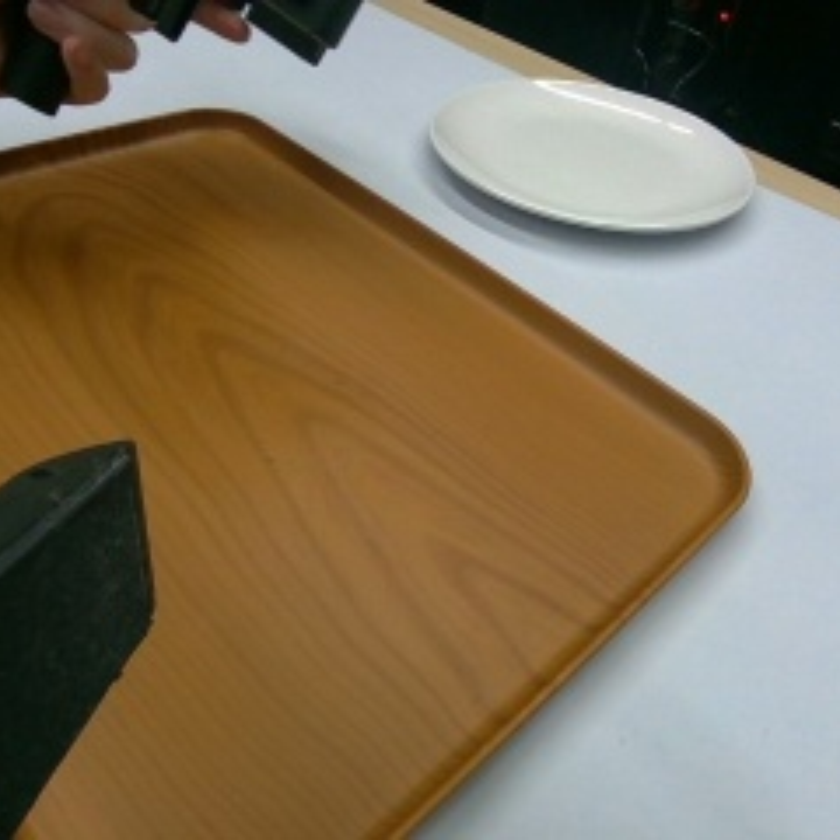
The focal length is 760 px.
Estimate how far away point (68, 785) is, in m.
0.19
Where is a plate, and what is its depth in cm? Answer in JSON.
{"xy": [579, 148], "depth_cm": 49.3}
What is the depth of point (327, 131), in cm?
47.8
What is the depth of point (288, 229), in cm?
38.4
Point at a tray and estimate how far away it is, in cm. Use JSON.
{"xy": [432, 484], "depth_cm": 27.4}
